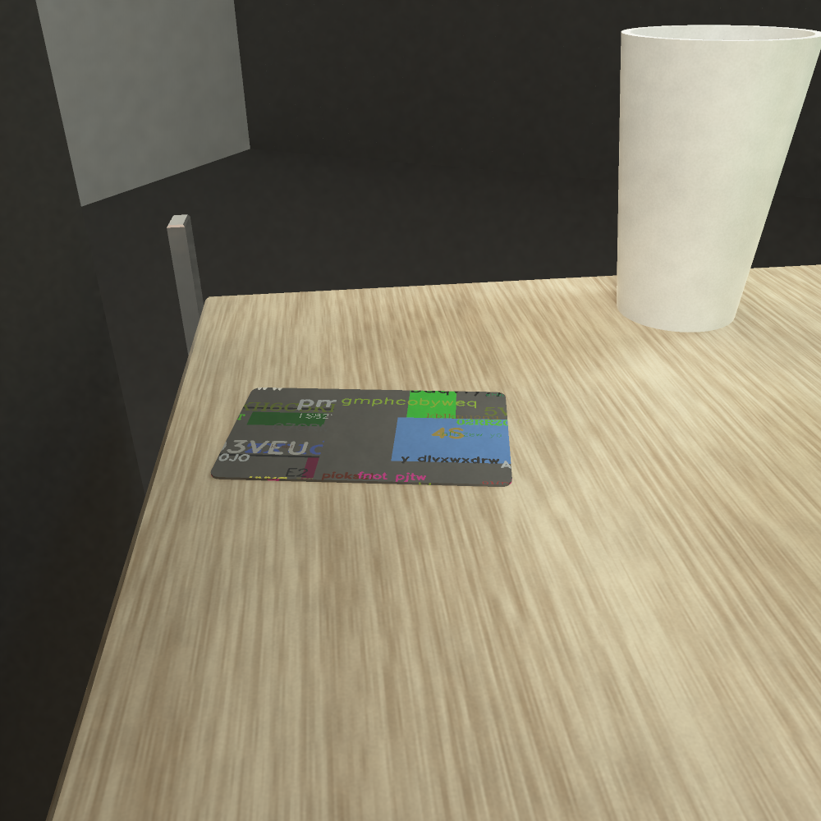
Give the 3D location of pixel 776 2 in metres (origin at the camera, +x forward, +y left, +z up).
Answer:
(2.966, -1.371, 1.531)

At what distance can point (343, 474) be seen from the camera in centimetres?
22.5

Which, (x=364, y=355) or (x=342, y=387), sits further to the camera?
(x=364, y=355)

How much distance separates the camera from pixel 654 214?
0.29 m

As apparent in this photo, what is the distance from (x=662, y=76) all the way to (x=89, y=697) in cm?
24.8

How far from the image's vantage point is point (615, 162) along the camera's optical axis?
3.47 metres

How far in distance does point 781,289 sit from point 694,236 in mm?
85

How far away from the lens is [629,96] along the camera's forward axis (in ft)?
0.92

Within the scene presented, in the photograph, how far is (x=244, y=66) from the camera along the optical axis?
157.66 inches

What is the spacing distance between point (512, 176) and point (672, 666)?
3.63m

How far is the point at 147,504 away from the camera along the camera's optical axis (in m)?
0.21

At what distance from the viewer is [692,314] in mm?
303

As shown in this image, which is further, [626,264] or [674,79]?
[626,264]

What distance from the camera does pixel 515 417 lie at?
253mm

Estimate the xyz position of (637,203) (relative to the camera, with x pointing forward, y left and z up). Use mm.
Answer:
(293, -84, 77)

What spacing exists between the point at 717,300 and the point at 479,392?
10.6cm

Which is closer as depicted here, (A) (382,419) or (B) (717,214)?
(A) (382,419)
